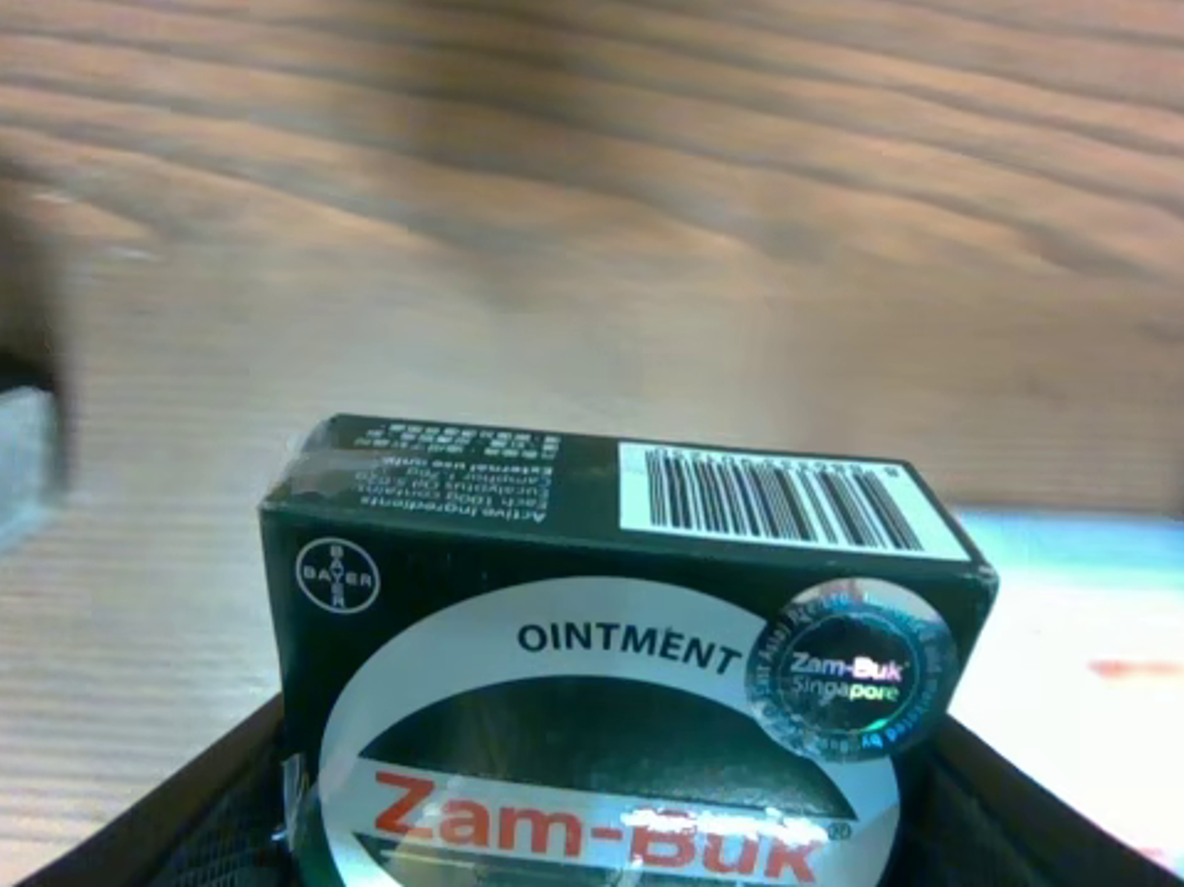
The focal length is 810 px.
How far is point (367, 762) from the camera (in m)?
0.075
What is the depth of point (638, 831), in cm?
7.5
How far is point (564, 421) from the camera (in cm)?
22.8
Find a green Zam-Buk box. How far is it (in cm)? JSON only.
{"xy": [629, 636], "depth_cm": 6.8}
